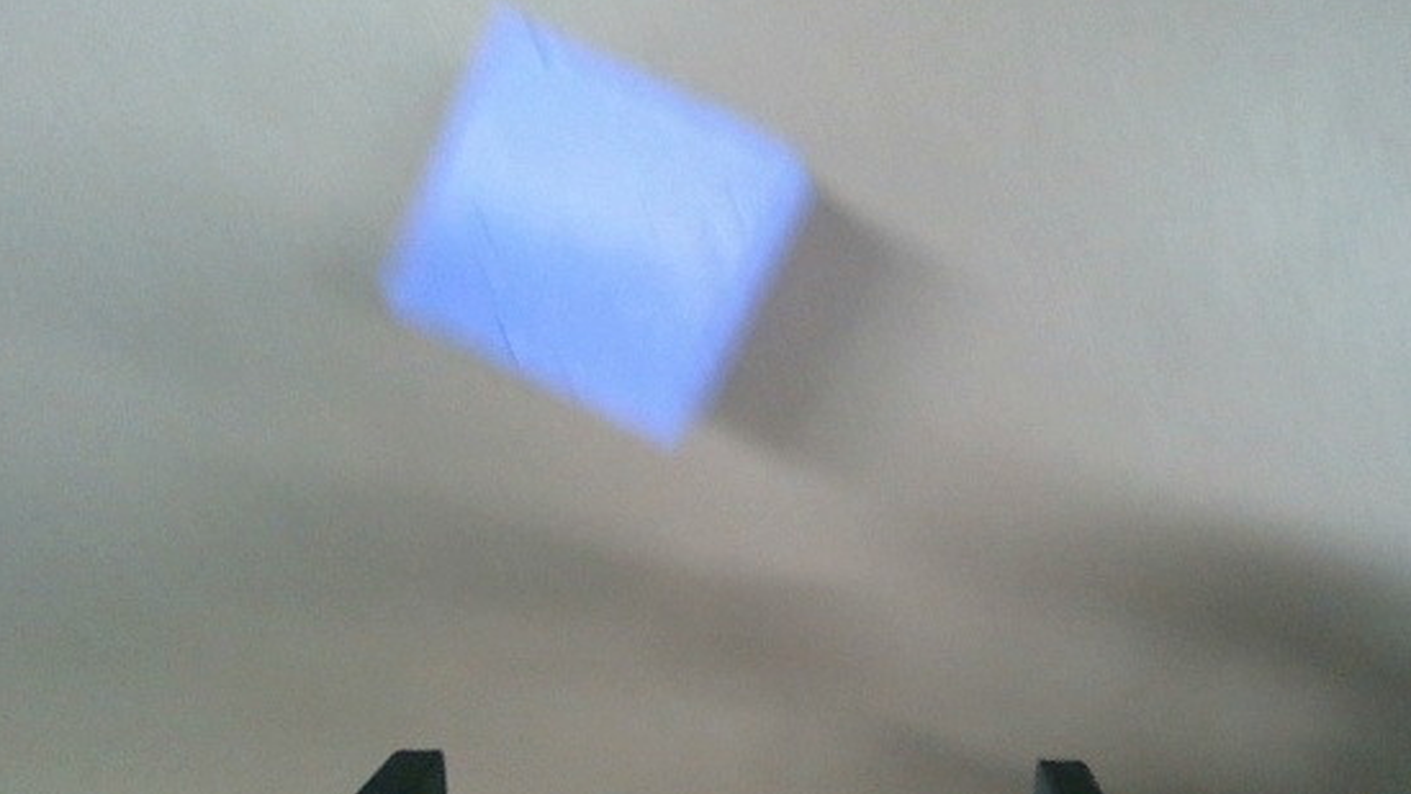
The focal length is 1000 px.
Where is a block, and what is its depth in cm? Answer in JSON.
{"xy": [600, 229], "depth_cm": 18.3}
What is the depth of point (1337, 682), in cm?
25.2
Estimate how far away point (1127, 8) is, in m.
0.227
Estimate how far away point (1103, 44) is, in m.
0.229
